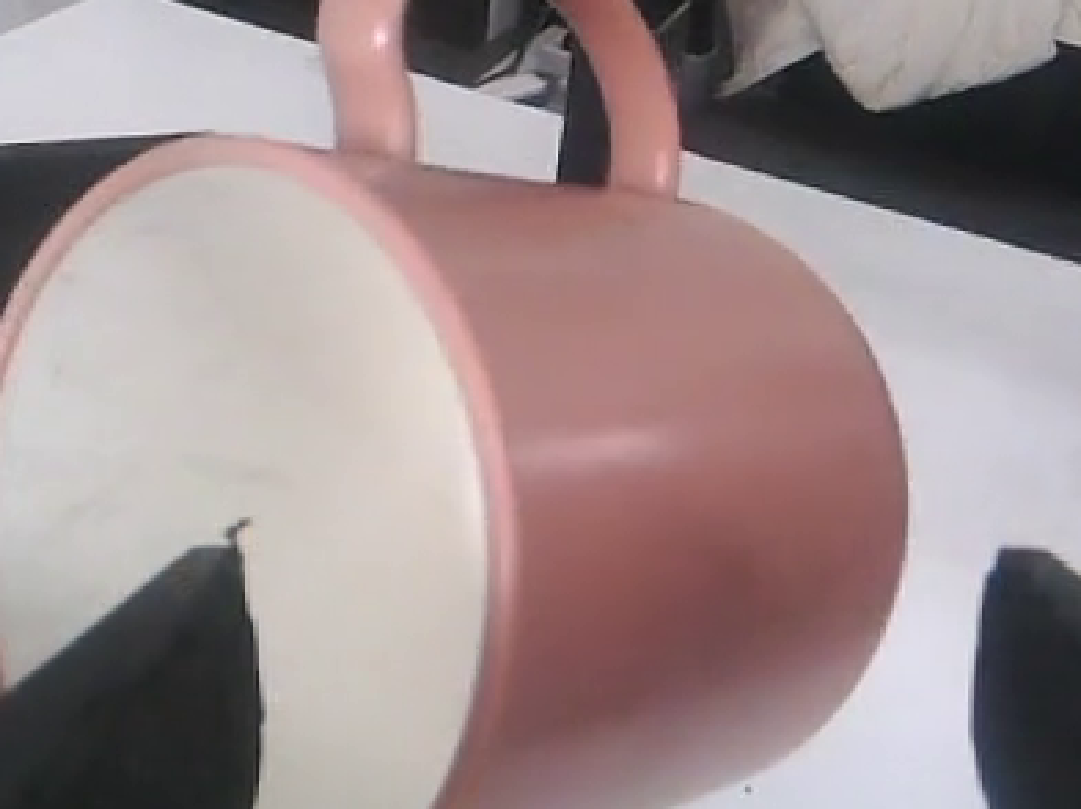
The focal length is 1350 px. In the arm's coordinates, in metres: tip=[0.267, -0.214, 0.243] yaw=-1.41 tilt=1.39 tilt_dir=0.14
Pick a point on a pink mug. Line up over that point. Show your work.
Pink mug: at (667, 480)
Going straight down, the gripper lands at: (617, 707)
Error right in the image ≈ 0.004 m
Error up in the image ≈ 0.018 m
Image right, in the arm's axes = (cos(yaw), sin(yaw)) = (cos(-1.41), sin(-1.41)) = (0.160, -0.987)
Image up, in the arm's axes = (-sin(yaw), cos(yaw)) = (0.987, 0.160)
Move = error right · image right + error up · image up = 0.004 · (0.160, -0.987) + 0.018 · (0.987, 0.160) = (0.018, -0.001) m
New position = tip + move = (0.267, -0.214) + (0.018, -0.001) = (0.285, -0.215) m
Distance to move = √(0.018² + (-0.001)²) = 0.018 m
Lined up before moving (within 0.02 m)? 0.018 < 0.02, so yes
